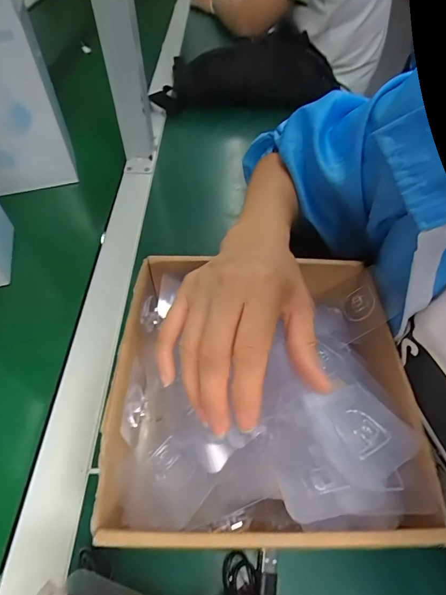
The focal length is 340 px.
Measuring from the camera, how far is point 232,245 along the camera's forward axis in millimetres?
259

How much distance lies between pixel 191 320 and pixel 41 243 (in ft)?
1.458

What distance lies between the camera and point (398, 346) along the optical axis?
0.246m

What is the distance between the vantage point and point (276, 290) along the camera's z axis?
0.641 ft

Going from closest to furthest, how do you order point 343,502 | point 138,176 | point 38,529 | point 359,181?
1. point 343,502
2. point 38,529
3. point 359,181
4. point 138,176

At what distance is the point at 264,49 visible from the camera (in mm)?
614

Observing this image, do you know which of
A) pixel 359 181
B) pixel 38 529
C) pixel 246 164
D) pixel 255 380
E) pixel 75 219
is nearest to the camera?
pixel 255 380

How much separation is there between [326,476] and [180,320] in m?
0.139

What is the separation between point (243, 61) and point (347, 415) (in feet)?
2.055

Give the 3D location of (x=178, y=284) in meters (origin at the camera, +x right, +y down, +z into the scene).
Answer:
(-0.039, -0.011, 0.295)

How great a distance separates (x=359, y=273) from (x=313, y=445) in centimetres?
14.9

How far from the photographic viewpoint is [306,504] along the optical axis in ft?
0.704

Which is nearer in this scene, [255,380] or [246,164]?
[255,380]

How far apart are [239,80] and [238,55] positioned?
1.51 inches

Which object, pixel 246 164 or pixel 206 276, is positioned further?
pixel 246 164

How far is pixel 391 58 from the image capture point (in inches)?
43.91

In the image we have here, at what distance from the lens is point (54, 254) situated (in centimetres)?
57.5

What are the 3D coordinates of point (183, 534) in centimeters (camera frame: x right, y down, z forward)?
(-2.1, 12.3, 17.7)

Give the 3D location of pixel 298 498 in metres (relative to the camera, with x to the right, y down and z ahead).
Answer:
(0.048, 0.129, 0.217)

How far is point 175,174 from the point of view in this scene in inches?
22.18

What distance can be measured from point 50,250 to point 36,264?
0.034 m

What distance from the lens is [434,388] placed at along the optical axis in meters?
0.218

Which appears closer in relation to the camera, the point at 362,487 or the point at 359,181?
the point at 362,487
